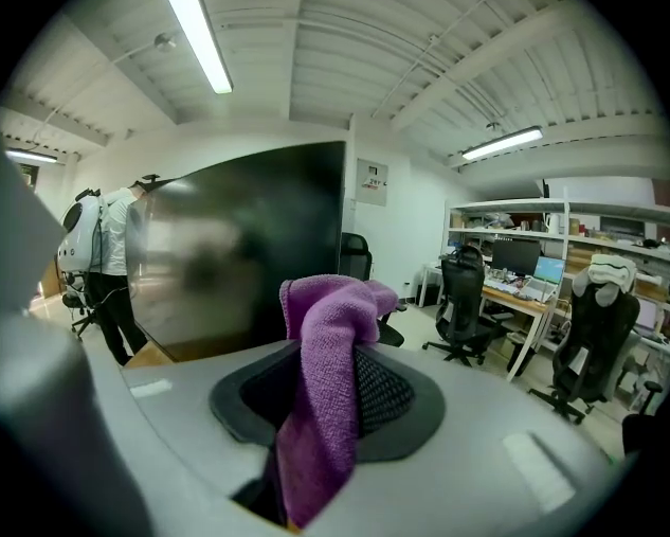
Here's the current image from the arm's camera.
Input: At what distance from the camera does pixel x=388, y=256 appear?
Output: approx. 215 cm
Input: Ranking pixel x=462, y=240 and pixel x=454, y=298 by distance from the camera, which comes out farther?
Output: pixel x=462, y=240
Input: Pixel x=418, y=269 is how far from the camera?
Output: approx. 241 cm
